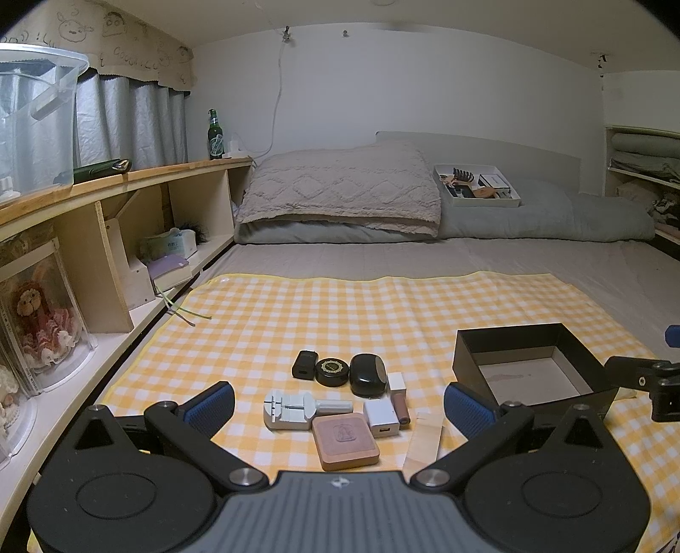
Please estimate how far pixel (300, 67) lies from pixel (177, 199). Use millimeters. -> 788
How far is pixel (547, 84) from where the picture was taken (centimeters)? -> 105.3
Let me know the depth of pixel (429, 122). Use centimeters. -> 121.0
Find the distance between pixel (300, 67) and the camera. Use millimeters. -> 1094
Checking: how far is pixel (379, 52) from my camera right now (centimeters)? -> 106.0
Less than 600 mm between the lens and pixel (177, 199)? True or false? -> false
